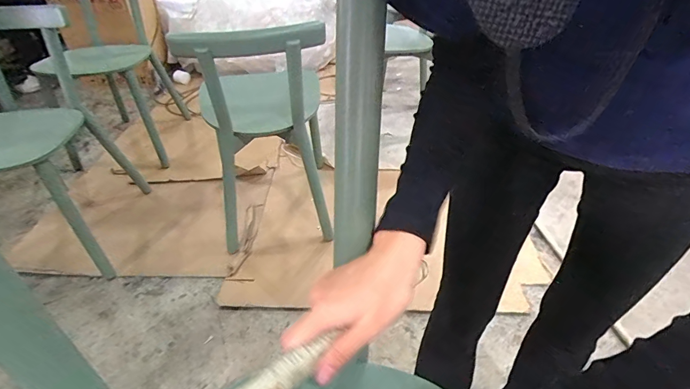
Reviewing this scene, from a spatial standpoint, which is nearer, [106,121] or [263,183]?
[263,183]

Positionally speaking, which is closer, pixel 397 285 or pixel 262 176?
pixel 397 285

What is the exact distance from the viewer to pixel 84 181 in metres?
1.921

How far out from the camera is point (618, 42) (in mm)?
356

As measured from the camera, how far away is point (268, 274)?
4.384ft

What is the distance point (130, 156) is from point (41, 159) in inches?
37.51

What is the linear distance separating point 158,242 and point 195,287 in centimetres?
34.6

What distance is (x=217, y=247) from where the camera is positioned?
1.458m

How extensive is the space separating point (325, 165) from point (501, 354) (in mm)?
1027

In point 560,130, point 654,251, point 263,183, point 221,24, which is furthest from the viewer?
point 221,24

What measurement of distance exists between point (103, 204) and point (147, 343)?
0.910m

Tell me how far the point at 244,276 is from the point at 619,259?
43.97 inches

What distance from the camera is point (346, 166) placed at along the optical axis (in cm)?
33.6

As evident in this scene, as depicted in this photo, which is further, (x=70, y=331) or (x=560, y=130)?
(x=70, y=331)

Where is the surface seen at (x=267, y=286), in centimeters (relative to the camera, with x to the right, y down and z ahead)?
(-26.9, 31.9, 130.3)

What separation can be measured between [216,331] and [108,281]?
20.80 inches

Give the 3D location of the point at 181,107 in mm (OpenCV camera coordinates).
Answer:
(-984, -525, 2262)

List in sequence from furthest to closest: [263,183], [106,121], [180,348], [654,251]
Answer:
1. [106,121]
2. [263,183]
3. [180,348]
4. [654,251]

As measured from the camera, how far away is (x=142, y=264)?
4.738 feet

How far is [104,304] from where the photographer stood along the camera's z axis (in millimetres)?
1307

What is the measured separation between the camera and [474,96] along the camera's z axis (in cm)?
39.6

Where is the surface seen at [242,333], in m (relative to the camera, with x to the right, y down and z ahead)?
(-0.321, 0.432, 1.174)

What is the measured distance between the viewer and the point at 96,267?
1438 millimetres
